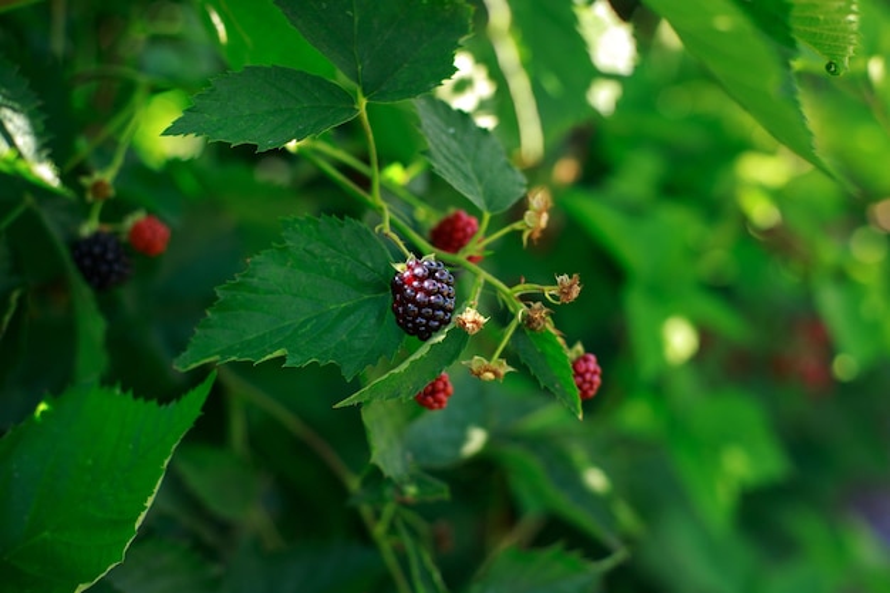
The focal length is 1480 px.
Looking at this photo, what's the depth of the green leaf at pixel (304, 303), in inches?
Roughly 15.9 in from the viewpoint.

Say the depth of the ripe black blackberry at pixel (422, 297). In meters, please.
Maybe 0.394 m.

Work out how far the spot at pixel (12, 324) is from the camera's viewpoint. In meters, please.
0.472 m.

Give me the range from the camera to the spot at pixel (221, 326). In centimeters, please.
40.2 cm from the camera.

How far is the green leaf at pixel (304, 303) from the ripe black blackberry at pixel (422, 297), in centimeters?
I get 3.4 cm.

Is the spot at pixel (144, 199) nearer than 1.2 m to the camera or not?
yes

